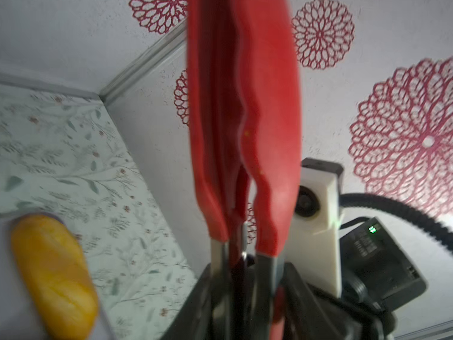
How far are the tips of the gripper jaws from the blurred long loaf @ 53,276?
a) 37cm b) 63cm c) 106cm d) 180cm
a) 37cm
